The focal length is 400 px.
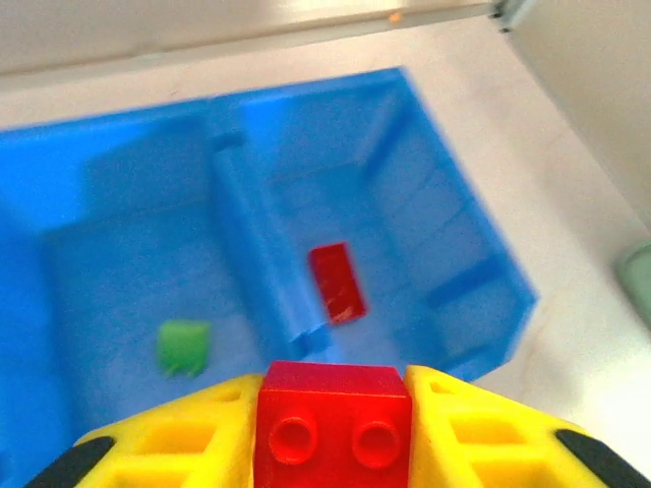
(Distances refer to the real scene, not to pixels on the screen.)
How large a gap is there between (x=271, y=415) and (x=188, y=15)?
43.1cm

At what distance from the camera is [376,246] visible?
371mm

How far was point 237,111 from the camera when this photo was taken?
0.262m

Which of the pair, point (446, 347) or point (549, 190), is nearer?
point (446, 347)

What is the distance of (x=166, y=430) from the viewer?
0.230 feet

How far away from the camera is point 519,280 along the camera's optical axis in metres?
0.266

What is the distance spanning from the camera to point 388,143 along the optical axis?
1.136ft

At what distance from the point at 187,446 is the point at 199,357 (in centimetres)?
22.2

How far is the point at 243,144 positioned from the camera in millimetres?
258

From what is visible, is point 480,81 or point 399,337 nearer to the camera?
point 399,337

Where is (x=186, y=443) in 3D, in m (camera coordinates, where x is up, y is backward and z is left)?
(-0.037, -0.073, 0.026)

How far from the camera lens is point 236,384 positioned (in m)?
0.084

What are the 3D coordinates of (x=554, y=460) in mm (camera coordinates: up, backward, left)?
(-31, -56, -33)

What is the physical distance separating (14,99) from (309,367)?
1.358 ft

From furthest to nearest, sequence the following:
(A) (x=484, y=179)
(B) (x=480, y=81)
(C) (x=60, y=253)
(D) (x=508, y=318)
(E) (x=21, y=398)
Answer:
(B) (x=480, y=81) > (A) (x=484, y=179) > (C) (x=60, y=253) > (D) (x=508, y=318) > (E) (x=21, y=398)

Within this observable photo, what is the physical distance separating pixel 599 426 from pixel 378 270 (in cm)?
24.7

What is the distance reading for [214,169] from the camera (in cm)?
26.8
